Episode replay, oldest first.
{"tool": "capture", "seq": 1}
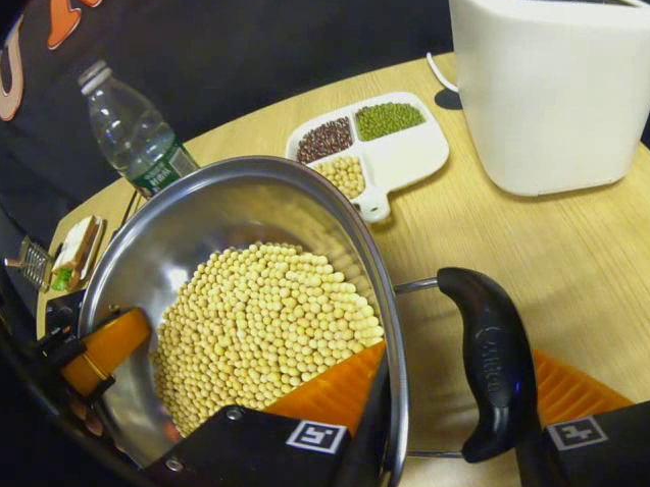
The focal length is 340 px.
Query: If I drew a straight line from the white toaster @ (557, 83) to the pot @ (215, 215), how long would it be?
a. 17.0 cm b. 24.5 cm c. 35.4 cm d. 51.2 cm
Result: b
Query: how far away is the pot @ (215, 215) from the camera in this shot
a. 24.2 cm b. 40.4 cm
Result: a
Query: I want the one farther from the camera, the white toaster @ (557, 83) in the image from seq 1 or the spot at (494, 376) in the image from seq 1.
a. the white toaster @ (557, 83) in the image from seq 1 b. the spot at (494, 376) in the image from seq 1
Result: a
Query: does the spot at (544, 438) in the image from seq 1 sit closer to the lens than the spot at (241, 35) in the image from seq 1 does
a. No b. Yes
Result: b
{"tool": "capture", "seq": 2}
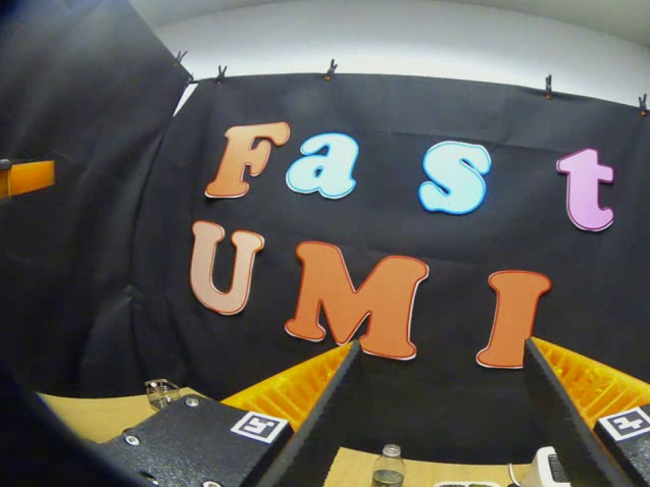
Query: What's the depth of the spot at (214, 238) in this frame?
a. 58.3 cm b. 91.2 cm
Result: b
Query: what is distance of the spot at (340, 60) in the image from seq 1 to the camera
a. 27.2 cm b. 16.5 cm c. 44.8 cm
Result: c
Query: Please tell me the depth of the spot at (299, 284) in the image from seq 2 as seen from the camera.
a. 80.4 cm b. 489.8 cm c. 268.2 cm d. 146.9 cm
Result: a
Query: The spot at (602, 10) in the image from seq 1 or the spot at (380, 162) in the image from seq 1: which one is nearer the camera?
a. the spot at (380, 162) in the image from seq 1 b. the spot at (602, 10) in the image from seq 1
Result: b
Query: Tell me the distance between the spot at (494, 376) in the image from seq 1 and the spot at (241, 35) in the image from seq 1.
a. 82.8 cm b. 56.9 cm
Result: b
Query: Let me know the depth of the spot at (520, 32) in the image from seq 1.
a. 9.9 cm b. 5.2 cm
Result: a
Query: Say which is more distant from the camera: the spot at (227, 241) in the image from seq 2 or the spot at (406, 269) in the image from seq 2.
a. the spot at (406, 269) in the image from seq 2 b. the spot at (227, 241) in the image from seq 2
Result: b
